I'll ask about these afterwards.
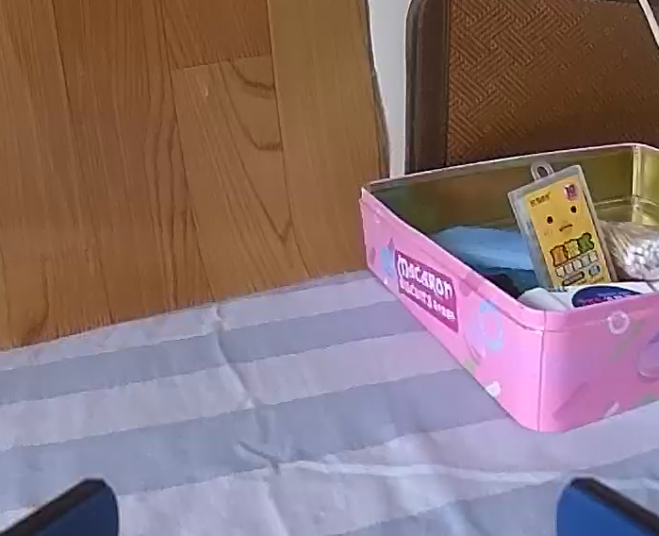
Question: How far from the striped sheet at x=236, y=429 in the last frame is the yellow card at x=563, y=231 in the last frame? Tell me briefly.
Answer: Estimated: 0.226 m.

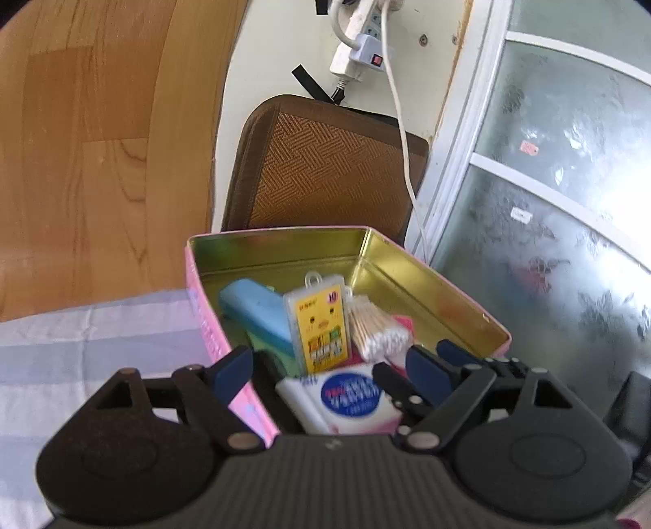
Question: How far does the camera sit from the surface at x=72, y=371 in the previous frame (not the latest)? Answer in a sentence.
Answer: I'd estimate 0.457 m.

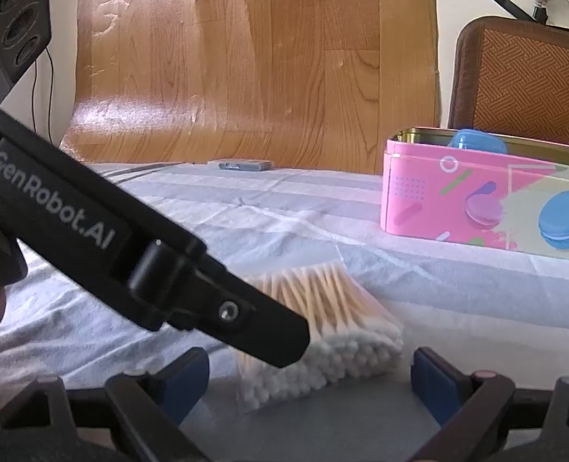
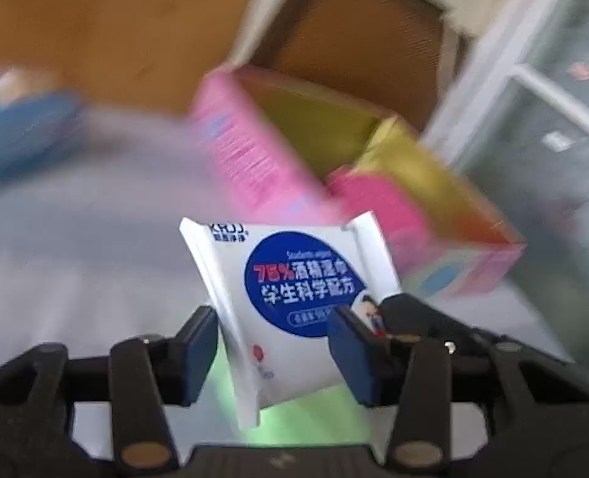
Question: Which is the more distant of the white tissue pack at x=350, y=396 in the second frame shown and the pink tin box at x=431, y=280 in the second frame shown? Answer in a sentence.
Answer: The pink tin box is the more distant one.

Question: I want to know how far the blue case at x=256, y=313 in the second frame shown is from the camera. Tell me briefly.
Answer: About 0.283 m.

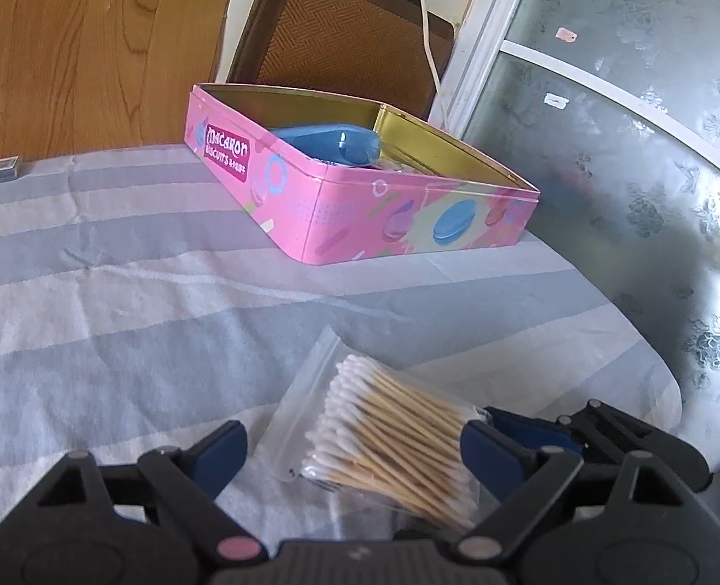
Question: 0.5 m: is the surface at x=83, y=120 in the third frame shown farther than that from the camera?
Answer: yes

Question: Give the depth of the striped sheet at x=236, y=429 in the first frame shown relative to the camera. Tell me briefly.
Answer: Somewhere near 0.374 m.

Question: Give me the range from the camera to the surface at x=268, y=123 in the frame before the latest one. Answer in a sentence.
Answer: I'd estimate 0.551 m.

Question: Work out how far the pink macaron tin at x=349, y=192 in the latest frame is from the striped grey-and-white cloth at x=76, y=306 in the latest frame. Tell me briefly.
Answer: About 0.167 m, straight-line.

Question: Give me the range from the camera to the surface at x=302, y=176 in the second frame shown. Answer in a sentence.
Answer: The depth is 0.394 m.

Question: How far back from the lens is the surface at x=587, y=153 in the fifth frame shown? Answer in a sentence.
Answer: It's 0.486 m away.

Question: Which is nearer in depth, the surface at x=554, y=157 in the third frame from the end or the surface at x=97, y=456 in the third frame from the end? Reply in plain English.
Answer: The surface at x=97, y=456 in the third frame from the end, by the look of it.

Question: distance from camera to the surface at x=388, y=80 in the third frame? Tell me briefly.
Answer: Looks like 0.516 m.

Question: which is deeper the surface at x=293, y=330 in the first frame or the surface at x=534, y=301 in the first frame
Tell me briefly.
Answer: the surface at x=293, y=330 in the first frame

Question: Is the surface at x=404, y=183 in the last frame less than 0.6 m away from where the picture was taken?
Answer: yes

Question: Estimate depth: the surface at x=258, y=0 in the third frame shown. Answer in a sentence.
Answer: The surface at x=258, y=0 in the third frame shown sits about 0.547 m away.

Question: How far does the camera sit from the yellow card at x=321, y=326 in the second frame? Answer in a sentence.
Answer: The depth is 0.240 m.

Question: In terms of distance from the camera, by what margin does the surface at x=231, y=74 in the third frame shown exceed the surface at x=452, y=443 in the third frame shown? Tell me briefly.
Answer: Something like 0.548 m.

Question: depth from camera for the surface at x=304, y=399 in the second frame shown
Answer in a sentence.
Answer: The depth is 0.200 m.

